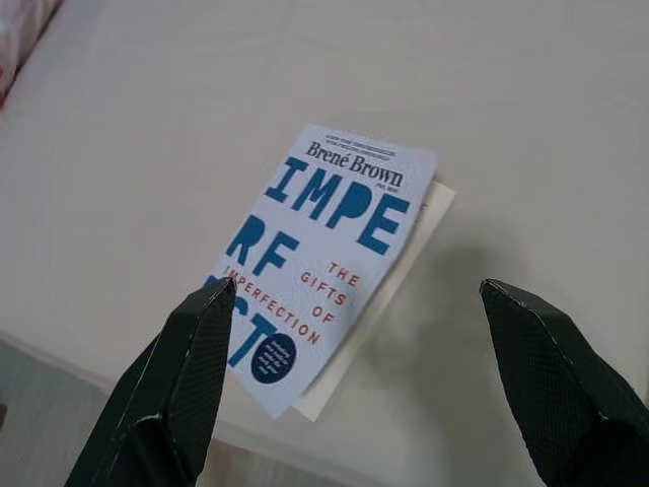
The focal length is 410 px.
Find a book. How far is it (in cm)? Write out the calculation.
Location: (325, 274)
Edge pixels: (234, 372), (385, 142)
Span in pixels = sqrt((385 - 234)**2 + (372 - 142)**2) = 275 px
Actual span ~ 19.9 cm
Depth = focal length * actual span / span in pixels = 410 * 19.9 / 275 = 29.7 cm
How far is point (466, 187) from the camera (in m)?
0.295
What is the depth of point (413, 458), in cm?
24.6
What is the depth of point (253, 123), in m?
0.399
